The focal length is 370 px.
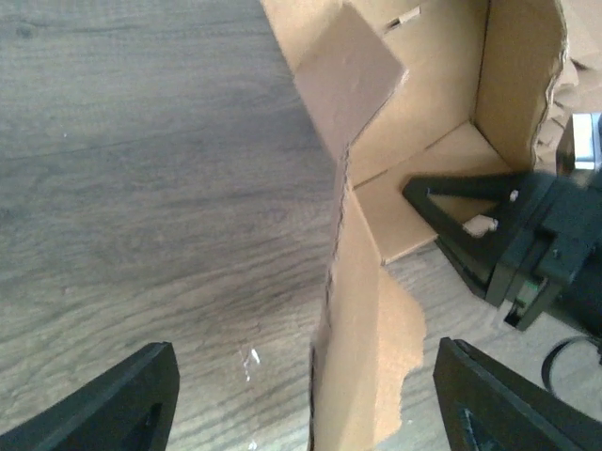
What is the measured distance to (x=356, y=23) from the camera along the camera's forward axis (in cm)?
14.5

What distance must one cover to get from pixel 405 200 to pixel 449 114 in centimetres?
5.9

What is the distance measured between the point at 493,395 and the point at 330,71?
0.126 metres

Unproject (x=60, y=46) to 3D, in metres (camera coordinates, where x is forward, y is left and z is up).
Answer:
(0.350, 0.235, 0.175)

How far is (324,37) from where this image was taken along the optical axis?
6.13 inches

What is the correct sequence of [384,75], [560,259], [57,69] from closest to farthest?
[384,75] < [560,259] < [57,69]

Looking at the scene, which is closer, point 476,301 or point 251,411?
point 251,411

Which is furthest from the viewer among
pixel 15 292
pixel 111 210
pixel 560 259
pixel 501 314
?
pixel 501 314

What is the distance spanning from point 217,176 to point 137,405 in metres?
0.289

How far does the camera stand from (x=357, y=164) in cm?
23.9

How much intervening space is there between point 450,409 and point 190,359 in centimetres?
23.8

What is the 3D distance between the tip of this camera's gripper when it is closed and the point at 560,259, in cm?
12.6

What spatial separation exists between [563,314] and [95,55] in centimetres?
43.3

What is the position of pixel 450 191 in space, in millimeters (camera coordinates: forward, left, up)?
(226, -89, 23)

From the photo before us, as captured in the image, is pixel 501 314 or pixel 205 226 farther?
pixel 501 314

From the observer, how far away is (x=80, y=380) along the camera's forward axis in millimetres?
256

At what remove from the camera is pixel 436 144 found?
0.240 meters

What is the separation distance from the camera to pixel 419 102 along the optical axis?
0.211m

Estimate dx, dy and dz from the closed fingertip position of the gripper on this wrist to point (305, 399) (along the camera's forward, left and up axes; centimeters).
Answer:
(19.9, 0.0, -10.3)

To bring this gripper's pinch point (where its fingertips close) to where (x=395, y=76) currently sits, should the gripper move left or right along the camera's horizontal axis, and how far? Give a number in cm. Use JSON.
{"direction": "right", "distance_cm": 3.0}

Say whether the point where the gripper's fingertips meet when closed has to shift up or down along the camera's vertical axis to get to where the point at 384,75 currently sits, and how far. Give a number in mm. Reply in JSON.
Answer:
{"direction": "up", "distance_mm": 87}

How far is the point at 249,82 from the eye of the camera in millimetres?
399

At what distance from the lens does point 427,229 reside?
0.229 meters

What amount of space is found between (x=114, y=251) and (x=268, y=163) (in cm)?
16.1

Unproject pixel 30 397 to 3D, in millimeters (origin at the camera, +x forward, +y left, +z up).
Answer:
(245, 184, -114)

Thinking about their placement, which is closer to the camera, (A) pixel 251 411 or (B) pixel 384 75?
(B) pixel 384 75

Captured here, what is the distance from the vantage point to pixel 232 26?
42.3 centimetres
